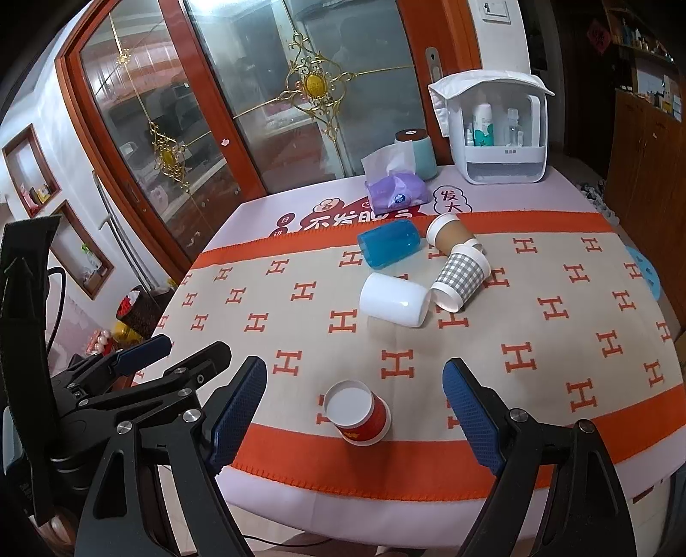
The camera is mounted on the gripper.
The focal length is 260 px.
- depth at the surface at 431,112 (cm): 63.1
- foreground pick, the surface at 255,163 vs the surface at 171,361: surface at 171,361
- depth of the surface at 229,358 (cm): 16.0
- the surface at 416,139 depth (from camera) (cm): 59.6
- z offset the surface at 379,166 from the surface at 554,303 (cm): 21.8
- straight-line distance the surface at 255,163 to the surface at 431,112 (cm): 63.5
